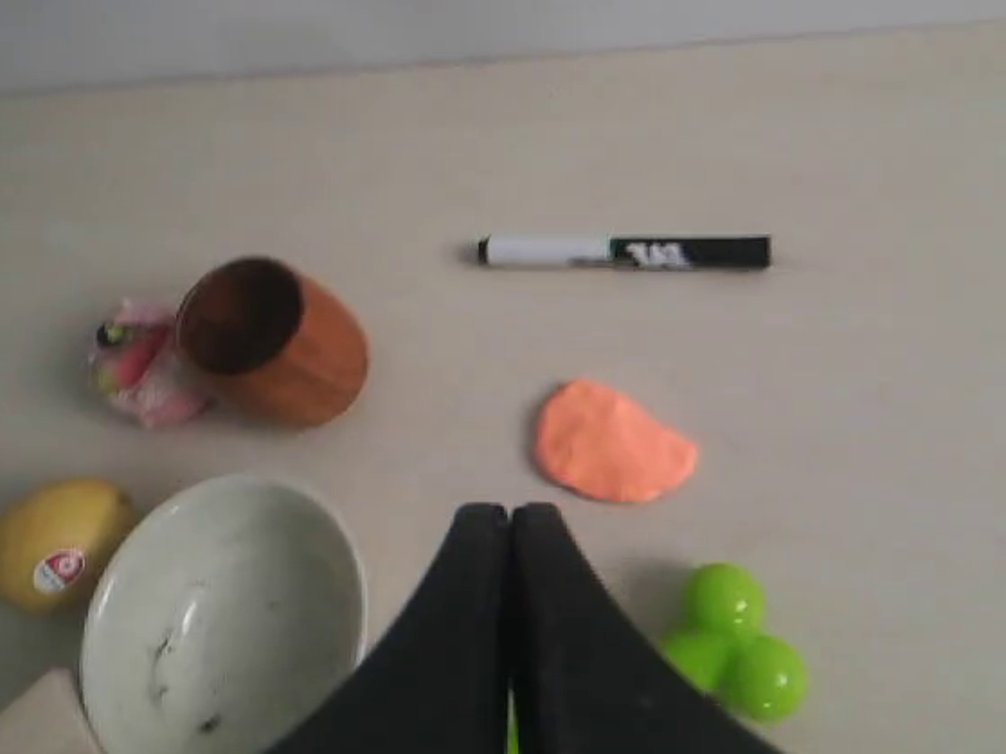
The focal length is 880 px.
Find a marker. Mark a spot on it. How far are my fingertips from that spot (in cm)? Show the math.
Where the fingertips would meet: pixel (512, 572), depth ≈ 12.0 cm
Marker: pixel (630, 251), depth ≈ 43.8 cm
Ahead = object depth - fingertip depth = 43.8 - 12.0 = 31.8 cm
Right of the fingertips ≈ 6.3 cm
Down from the fingertips ≈ -7.0 cm
Straight-line distance = √(ahead² + right² + down²) = √(31.8² + 6.3² + (-7.0)²) = 33.2 cm
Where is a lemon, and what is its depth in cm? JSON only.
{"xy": [49, 547], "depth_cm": 40.4}
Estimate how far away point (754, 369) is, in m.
0.407
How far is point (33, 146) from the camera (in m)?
0.621
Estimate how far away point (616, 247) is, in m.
0.441
